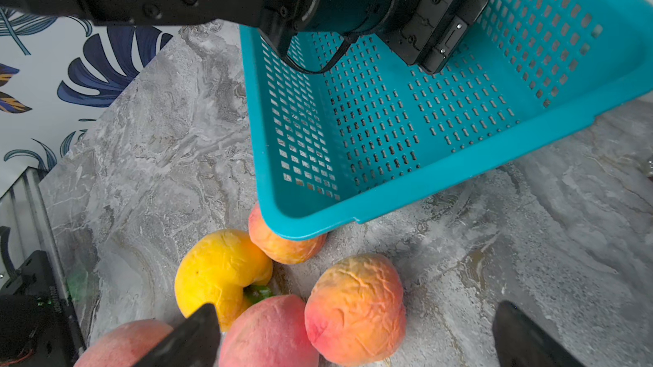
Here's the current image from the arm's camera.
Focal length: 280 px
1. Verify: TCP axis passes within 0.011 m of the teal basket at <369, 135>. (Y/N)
N
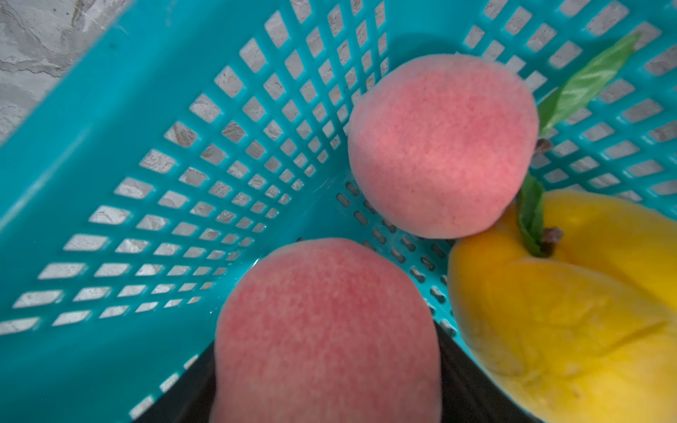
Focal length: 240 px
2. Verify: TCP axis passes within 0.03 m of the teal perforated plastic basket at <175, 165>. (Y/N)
N
